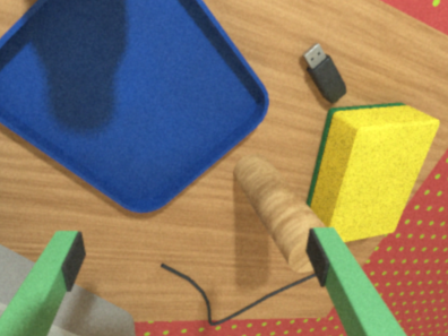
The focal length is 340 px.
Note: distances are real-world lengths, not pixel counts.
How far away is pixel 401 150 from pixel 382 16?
0.310ft

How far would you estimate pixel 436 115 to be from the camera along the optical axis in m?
0.301

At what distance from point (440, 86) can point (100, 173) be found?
27.6cm

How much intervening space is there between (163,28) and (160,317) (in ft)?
0.861

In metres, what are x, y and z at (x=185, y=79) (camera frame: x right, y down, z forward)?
(-0.024, -0.055, 0.206)

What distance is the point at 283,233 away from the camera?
0.197 metres

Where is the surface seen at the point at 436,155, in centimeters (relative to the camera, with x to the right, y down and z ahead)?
(19.8, -1.2, 32.9)

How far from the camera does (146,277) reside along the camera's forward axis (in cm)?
29.0

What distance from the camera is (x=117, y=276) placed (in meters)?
0.279

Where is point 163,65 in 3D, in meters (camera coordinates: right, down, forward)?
(-0.036, -0.061, 0.197)

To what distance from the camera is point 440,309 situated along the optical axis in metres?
0.518

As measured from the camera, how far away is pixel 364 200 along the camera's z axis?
269 millimetres

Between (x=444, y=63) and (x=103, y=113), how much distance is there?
261 millimetres

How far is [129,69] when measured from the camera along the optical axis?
7.52 inches

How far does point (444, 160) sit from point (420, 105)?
8.3 centimetres

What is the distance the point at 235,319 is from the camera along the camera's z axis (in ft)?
1.201

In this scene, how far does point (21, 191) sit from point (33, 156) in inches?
1.08

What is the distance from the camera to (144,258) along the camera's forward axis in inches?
10.93
